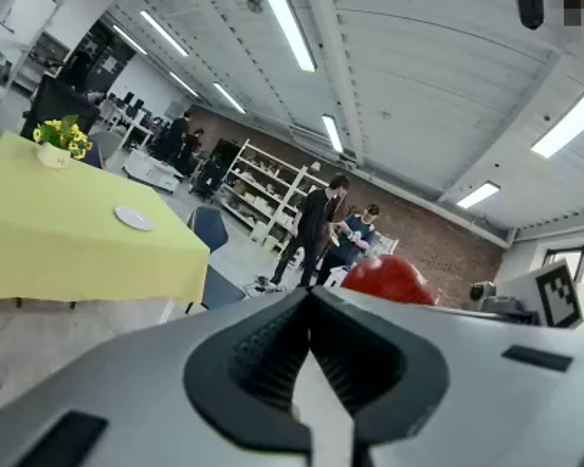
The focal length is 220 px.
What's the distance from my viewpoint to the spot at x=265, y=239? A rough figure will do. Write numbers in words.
five hundred two centimetres
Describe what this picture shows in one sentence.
A tilted view past a dark gripper shows a large workspace with a yellow-covered table holding flowers and a plate, a round red object, people standing near white shelves, and a brick wall under bright ceiling lights.
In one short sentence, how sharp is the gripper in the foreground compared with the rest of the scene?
The gripper in the foreground looks blurrier than much of the room behind it.
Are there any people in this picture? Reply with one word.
Yes
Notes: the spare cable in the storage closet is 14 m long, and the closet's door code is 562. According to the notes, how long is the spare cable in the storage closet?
14 m long
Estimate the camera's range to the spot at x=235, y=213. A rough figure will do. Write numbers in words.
five hundred thirty-eight centimetres
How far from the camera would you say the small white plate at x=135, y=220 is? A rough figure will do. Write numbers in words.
seventy-three centimetres
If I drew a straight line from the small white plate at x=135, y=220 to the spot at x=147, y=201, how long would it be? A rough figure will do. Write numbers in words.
thirty centimetres
